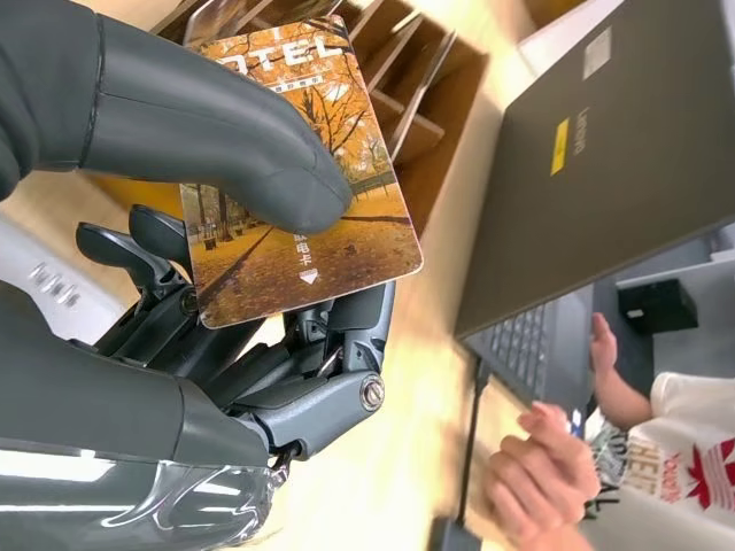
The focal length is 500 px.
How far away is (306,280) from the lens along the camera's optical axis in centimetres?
12.4

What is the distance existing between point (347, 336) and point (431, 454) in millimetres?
330

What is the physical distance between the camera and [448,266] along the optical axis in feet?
1.656

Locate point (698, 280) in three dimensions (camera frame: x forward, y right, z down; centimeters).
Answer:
(276.6, 178.5, 2.9)

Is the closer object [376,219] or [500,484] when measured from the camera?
[376,219]

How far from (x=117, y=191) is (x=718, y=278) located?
312.7 cm

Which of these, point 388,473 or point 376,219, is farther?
point 388,473

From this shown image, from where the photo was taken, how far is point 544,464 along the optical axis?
41.4cm

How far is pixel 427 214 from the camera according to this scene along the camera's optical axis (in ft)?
0.856

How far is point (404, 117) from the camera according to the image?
0.296 meters

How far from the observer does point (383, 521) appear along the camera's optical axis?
1.208 feet

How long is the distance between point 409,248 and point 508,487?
1.201ft

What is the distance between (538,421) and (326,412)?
35.1cm

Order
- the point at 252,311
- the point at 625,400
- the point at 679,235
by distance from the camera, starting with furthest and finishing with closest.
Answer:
the point at 625,400 → the point at 679,235 → the point at 252,311

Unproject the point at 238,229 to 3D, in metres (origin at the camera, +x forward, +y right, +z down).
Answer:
(0.126, -0.034, -0.012)

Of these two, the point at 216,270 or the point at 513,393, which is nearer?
the point at 216,270

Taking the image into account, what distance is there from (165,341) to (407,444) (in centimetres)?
30.7

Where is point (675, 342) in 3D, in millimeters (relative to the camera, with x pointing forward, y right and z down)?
(2856, 1722, 378)

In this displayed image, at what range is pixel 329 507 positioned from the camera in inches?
13.28

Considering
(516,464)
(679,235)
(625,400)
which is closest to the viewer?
(679,235)

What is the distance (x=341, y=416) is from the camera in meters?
0.125

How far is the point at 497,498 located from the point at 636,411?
25.48 inches

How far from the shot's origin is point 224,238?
126 mm
